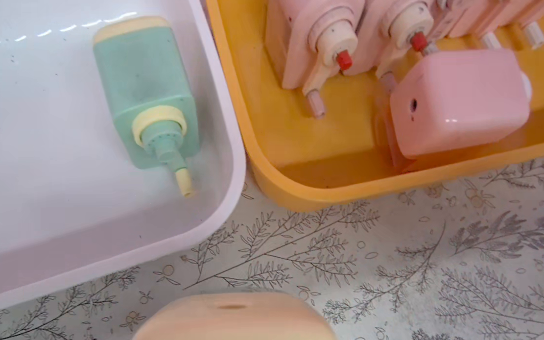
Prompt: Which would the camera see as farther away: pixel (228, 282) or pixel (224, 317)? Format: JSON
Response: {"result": "pixel (228, 282)"}

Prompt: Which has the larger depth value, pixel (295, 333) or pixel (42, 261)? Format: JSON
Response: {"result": "pixel (42, 261)"}

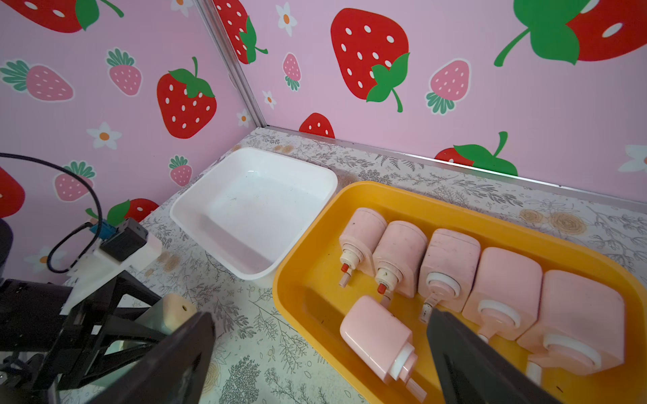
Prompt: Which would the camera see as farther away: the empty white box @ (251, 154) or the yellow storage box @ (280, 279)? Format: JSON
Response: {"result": "empty white box"}

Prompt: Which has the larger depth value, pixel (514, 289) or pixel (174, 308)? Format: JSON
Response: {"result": "pixel (174, 308)"}

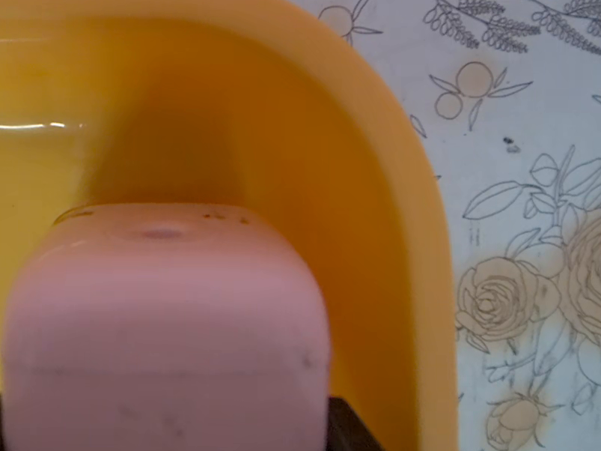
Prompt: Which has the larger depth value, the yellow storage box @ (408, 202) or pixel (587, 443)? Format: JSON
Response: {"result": "pixel (587, 443)"}

